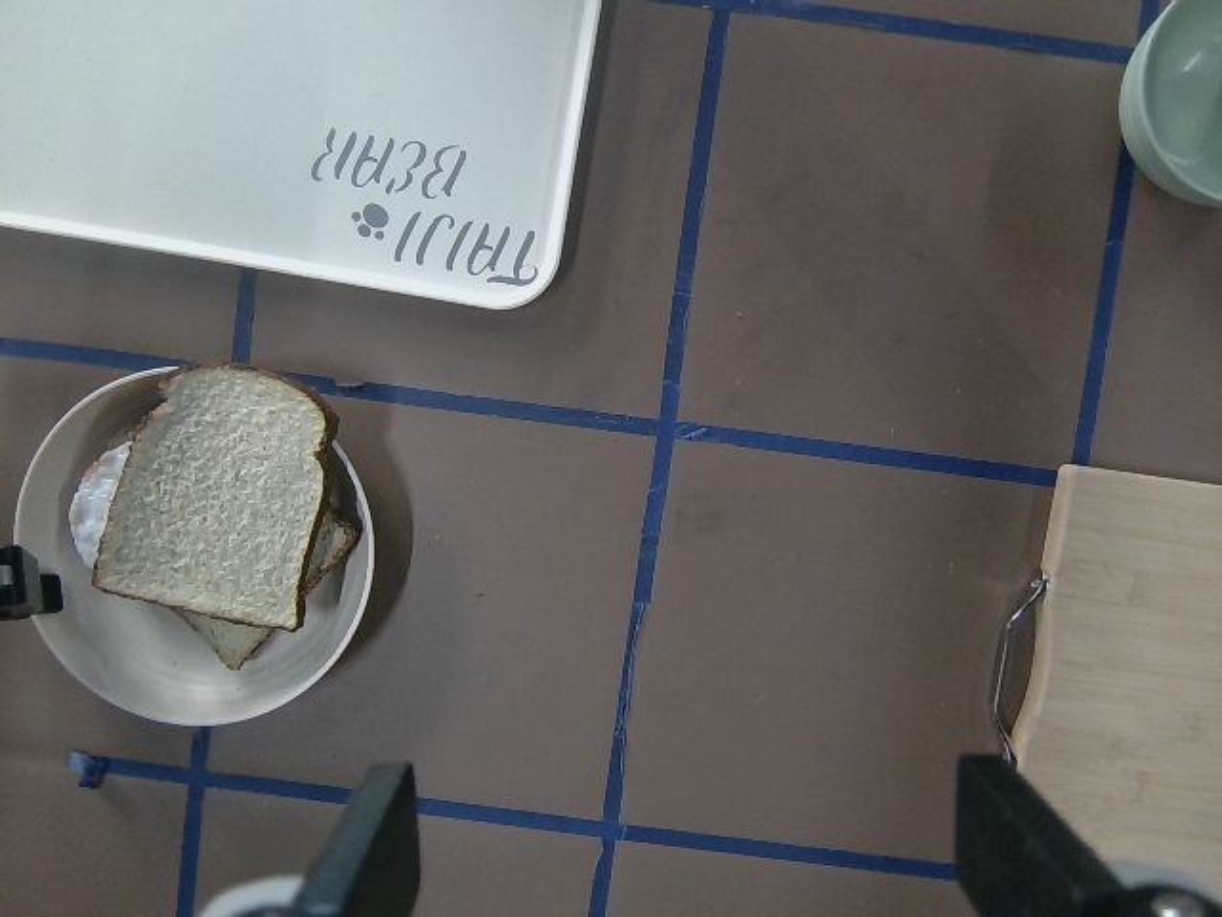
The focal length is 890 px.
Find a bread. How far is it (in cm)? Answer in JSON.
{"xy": [214, 516], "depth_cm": 46.7}
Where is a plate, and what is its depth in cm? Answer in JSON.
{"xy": [125, 648], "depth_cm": 50.5}
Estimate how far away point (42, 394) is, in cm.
50.8
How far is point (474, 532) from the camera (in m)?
0.509
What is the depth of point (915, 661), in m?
0.511
